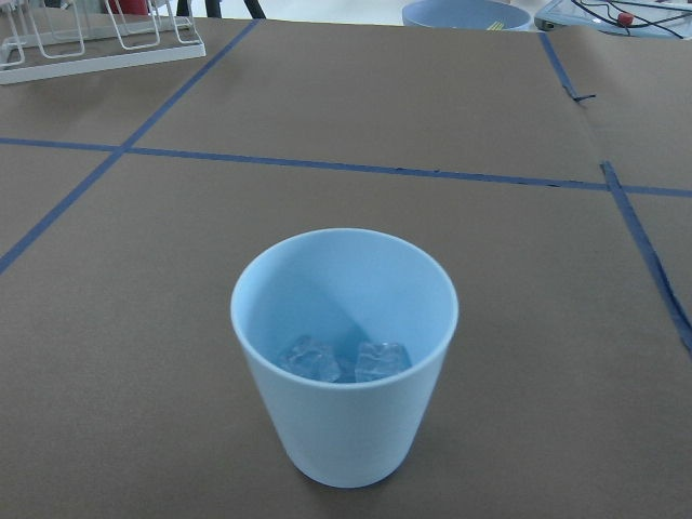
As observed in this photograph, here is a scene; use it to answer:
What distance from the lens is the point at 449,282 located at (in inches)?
7.07

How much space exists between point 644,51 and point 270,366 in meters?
0.683

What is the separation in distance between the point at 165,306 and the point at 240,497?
0.125m

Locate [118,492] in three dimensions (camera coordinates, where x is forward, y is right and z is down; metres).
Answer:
(0.205, -0.093, 0.094)

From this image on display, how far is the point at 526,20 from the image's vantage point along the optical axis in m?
0.775

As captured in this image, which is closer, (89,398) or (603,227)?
(89,398)

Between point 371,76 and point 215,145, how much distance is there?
0.216 metres

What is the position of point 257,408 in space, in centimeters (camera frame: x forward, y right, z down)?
(23.6, -4.2, 6.8)

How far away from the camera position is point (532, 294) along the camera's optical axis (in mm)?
293

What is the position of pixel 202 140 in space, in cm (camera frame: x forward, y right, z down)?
(44.3, -12.6, -10.8)

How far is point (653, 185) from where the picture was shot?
1.264 feet

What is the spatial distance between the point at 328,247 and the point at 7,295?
21.4 centimetres

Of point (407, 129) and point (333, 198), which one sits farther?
point (407, 129)

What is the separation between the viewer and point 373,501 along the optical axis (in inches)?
7.97

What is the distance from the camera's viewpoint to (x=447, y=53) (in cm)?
61.6

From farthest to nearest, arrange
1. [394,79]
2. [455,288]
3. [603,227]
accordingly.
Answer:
[394,79]
[603,227]
[455,288]

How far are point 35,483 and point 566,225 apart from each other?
33.3 cm

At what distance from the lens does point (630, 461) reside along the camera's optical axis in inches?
8.45

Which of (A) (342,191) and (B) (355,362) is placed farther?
(A) (342,191)

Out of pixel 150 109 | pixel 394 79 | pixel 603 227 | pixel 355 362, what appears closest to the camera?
pixel 355 362

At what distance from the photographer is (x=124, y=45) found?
61.4 cm

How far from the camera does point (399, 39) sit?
0.657 metres

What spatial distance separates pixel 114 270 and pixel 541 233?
27.7 centimetres
